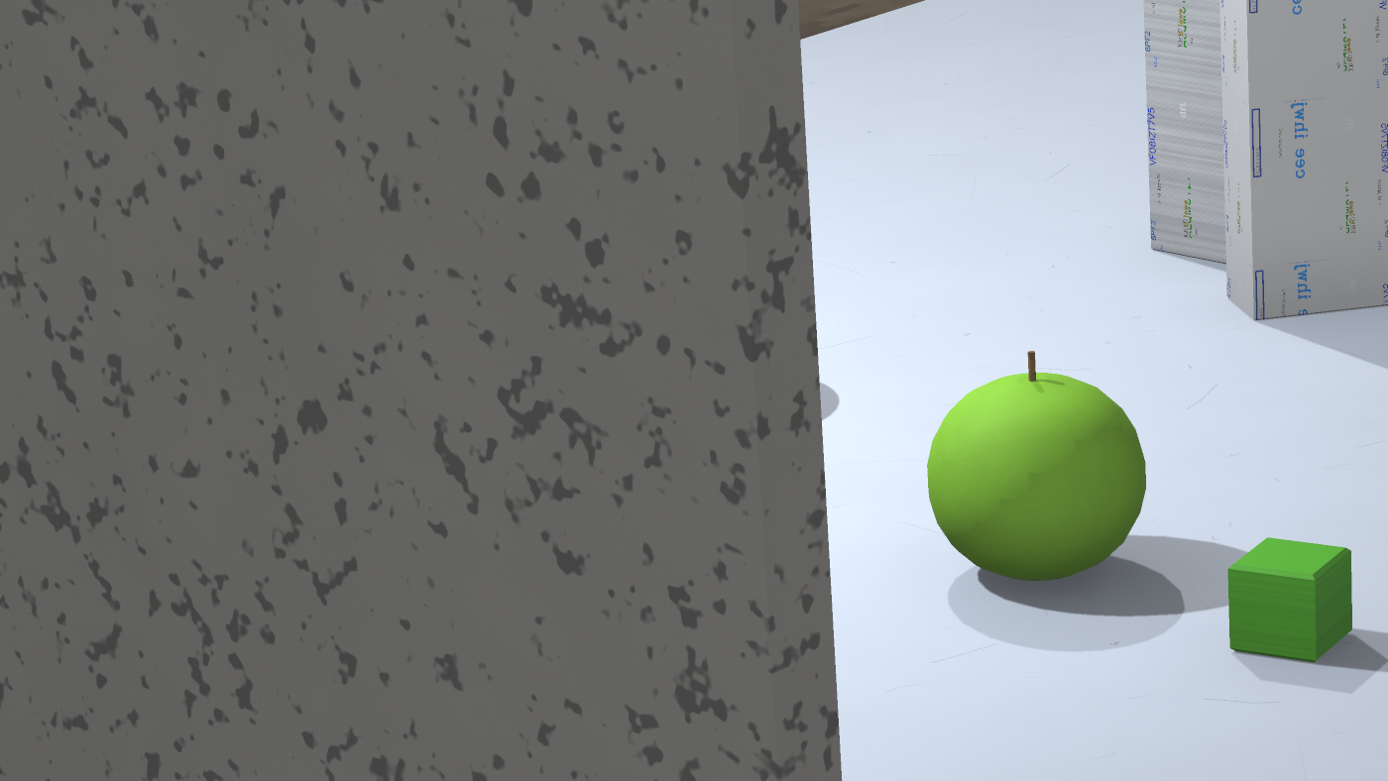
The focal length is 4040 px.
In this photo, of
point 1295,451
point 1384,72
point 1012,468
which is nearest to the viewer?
point 1012,468

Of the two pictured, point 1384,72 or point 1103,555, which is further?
point 1384,72

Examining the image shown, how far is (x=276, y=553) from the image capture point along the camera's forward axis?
910 millimetres

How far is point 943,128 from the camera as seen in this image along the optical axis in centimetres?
203.4

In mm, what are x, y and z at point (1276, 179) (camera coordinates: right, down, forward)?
(240, -87, 1661)

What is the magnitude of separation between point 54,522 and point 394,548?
11.8cm

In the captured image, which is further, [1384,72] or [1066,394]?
[1384,72]

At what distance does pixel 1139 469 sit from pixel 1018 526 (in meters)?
0.05

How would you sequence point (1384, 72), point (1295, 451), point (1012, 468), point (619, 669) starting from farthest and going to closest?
1. point (1384, 72)
2. point (1295, 451)
3. point (1012, 468)
4. point (619, 669)

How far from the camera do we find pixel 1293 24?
164.3 centimetres

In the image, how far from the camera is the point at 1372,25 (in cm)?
164.9

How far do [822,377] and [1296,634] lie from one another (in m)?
0.37

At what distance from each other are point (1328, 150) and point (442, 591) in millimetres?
858

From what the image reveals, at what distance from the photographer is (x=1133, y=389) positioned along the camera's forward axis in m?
1.60

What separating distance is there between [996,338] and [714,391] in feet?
2.89

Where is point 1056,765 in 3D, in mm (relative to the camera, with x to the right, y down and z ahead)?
(111, 115, 1237)

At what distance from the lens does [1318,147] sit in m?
1.66

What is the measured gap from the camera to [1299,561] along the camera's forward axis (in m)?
1.31

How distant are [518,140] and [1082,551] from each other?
0.58 metres

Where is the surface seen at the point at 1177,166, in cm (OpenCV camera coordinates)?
(21.2, -9.8, 176.8)

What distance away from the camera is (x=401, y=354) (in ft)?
2.84

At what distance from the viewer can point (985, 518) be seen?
1.36m
